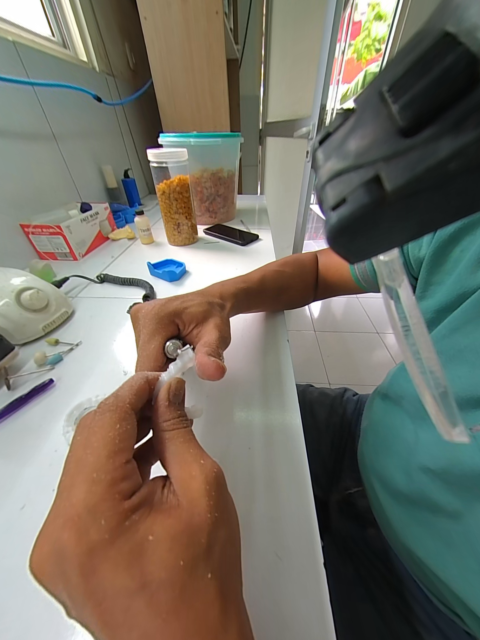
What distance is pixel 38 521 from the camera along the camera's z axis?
0.182 meters

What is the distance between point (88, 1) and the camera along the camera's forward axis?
70.8 centimetres

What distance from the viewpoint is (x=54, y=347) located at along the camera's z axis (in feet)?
1.079

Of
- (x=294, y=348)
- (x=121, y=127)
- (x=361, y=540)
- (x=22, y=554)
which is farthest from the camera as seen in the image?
(x=294, y=348)

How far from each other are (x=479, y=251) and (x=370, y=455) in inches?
11.31

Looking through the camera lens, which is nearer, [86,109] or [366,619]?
[366,619]

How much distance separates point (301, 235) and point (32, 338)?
1398 millimetres

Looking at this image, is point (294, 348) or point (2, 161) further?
point (294, 348)

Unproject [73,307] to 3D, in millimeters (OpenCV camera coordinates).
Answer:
(-301, -23, 402)

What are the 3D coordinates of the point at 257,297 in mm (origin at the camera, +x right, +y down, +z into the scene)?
(24, -31, 301)

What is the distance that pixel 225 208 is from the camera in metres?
0.744

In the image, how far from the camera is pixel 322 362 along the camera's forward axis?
1276 millimetres

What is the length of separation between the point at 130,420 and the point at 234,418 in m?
0.146

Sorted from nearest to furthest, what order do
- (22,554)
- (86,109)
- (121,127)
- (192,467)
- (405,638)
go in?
1. (192,467)
2. (22,554)
3. (405,638)
4. (86,109)
5. (121,127)

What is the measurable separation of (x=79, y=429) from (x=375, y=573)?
43.9 centimetres

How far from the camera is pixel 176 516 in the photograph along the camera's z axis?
0.103 m

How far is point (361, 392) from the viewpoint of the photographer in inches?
45.33

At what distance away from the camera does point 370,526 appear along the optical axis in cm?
32.4

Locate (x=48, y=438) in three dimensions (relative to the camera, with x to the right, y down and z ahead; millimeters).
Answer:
(-200, 124, 232)

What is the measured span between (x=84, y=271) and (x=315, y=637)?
68.1cm

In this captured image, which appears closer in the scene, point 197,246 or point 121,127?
point 197,246

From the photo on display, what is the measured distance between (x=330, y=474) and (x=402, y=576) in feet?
0.447

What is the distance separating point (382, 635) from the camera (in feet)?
0.863
